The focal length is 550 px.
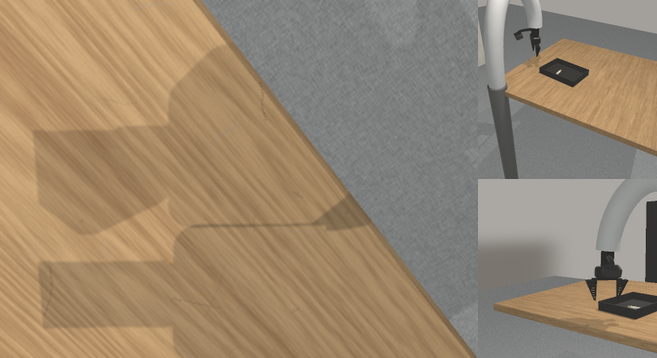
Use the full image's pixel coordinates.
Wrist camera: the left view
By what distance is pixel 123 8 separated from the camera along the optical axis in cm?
15.5

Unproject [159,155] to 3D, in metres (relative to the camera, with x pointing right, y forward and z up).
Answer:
(-0.025, 0.167, 0.007)

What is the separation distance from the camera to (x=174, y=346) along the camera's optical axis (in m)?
0.186

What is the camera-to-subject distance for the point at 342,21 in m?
1.034

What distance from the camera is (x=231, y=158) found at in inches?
6.72

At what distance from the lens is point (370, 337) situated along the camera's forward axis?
19.5 cm

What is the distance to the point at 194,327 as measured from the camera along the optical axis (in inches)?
7.29

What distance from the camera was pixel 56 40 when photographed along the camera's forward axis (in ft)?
0.506

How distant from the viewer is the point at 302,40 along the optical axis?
1033 millimetres

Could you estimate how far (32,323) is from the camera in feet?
0.580
